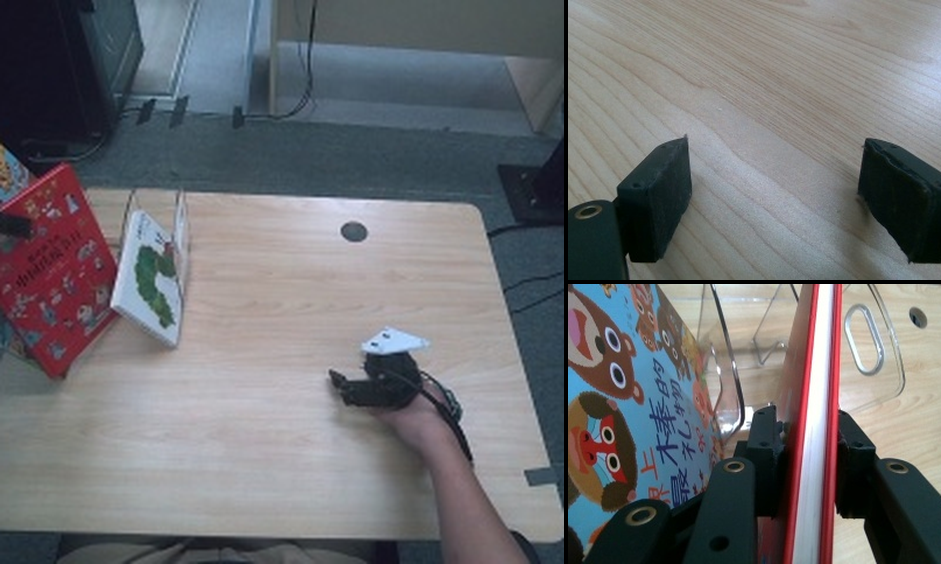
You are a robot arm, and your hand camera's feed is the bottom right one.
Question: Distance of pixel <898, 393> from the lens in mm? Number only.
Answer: 241

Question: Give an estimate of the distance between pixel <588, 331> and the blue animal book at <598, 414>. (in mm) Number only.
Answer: 36

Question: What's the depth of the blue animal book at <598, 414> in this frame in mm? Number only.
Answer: 101

